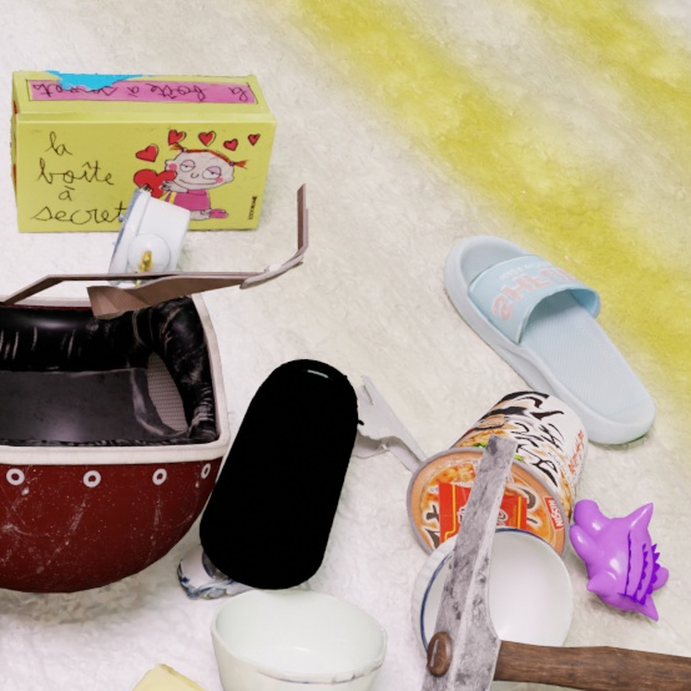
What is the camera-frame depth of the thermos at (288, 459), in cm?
83.8
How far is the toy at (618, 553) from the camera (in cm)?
87.9
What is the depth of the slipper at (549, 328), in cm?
101.4
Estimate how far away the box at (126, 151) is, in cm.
100.4
